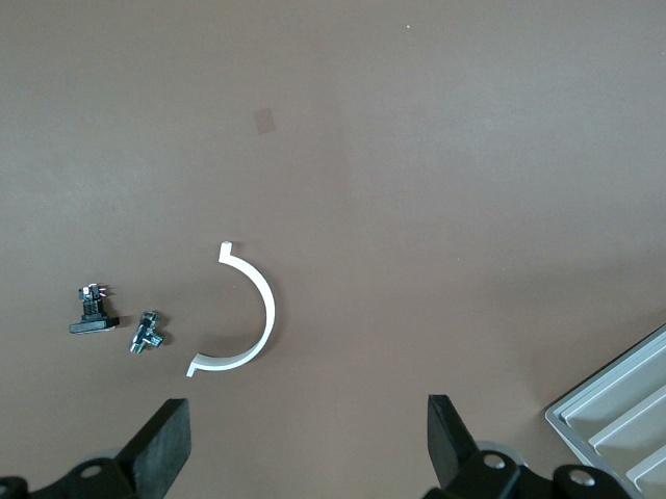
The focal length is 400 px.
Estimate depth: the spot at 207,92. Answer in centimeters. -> 51.7 centimeters
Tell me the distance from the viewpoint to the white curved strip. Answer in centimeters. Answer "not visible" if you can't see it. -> 54.6 centimeters
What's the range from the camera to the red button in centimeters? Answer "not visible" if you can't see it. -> not visible
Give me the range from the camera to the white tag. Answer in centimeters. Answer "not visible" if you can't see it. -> not visible
